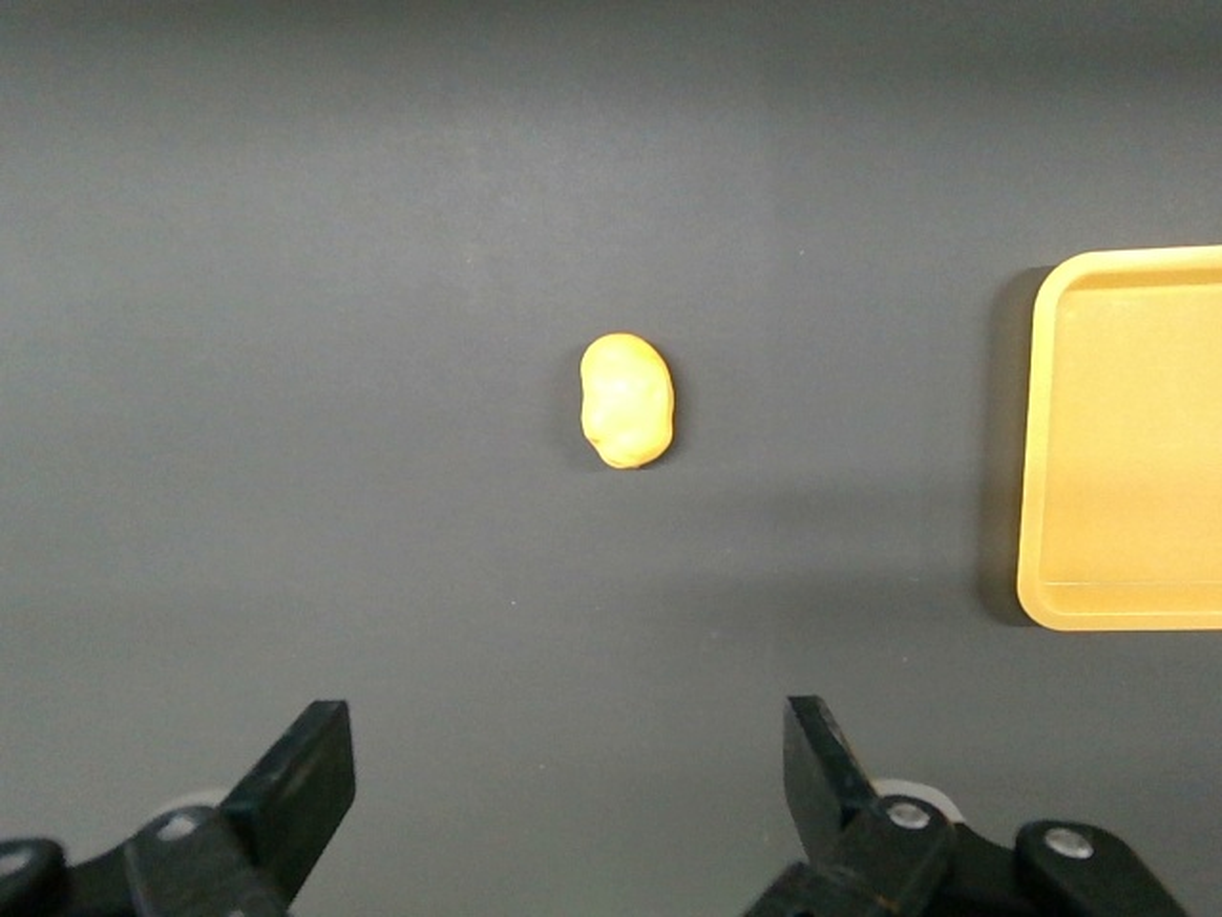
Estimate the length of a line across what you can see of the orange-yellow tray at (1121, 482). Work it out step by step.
Real size ≈ 26.1 cm
Edge pixels: (1119, 253), (1119, 629)
Size in pixels = 629 - 253 = 376 px
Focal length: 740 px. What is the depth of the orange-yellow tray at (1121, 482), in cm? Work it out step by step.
Depth = focal length · real size / size in pixels = 740 · 26.1 / 376 = 51.4 cm
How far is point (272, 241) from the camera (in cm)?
54.9
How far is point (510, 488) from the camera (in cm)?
57.1
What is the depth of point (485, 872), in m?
0.638
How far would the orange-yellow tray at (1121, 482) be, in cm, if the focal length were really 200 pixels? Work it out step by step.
Depth = focal length · real size / size in pixels = 200 · 26.1 / 376 = 13.9 cm
